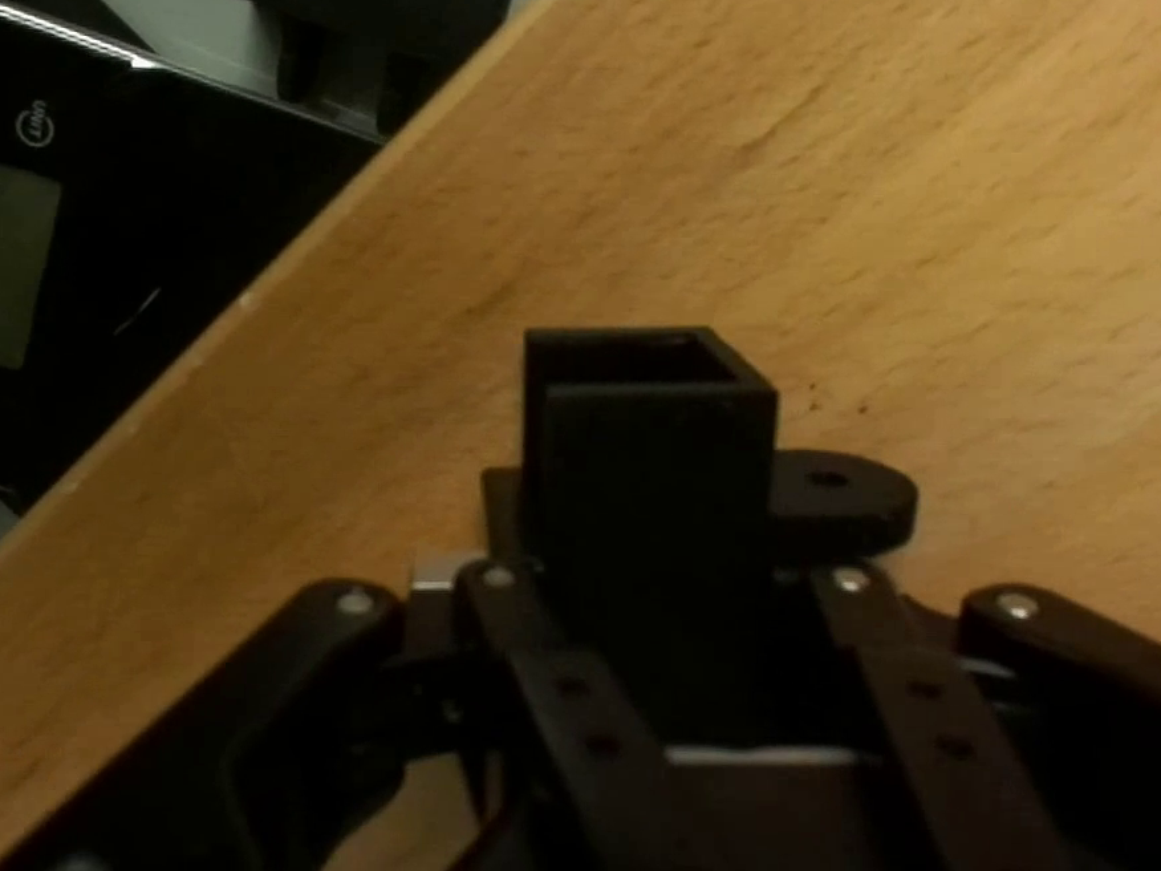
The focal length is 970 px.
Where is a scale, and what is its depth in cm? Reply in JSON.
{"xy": [128, 179], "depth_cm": 28.3}
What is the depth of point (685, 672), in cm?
13.2
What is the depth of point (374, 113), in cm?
29.8
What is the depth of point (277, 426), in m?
0.18
